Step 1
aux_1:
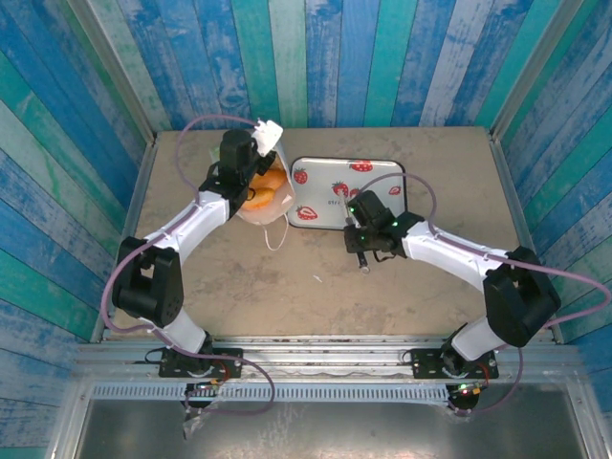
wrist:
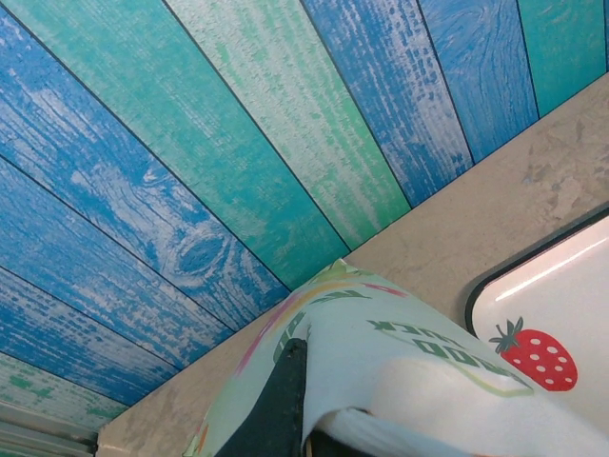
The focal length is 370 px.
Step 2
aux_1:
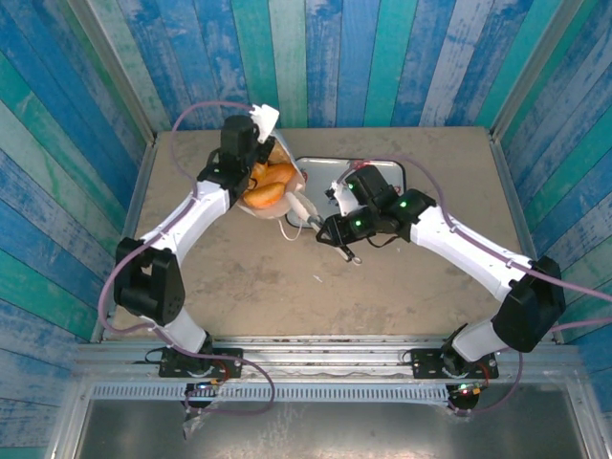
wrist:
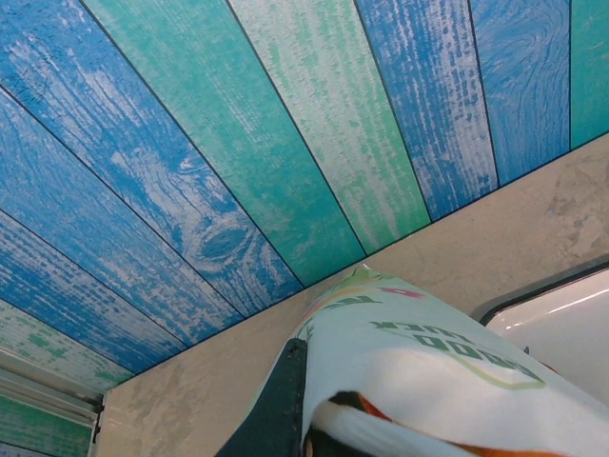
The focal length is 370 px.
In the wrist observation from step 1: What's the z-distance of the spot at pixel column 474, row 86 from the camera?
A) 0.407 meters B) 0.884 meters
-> A
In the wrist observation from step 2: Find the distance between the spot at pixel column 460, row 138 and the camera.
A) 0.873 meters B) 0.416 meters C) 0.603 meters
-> B
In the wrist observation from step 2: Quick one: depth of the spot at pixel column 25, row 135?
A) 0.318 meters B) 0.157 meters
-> A
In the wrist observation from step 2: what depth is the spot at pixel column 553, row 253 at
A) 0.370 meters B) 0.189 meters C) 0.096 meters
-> A
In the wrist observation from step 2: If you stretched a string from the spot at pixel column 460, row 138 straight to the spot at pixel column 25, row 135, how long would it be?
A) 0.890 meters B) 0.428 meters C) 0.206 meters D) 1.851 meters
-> B
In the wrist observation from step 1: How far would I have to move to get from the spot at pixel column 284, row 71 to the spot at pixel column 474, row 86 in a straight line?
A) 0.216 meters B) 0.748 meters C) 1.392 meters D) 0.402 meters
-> A
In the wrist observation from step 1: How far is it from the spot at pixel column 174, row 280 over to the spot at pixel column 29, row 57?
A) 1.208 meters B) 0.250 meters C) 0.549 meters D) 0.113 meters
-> B
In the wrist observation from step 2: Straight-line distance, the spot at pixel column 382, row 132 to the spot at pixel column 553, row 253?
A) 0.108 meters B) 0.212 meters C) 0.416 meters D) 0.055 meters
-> B
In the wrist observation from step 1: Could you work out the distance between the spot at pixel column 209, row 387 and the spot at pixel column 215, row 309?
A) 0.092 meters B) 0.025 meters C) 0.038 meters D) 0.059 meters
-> A
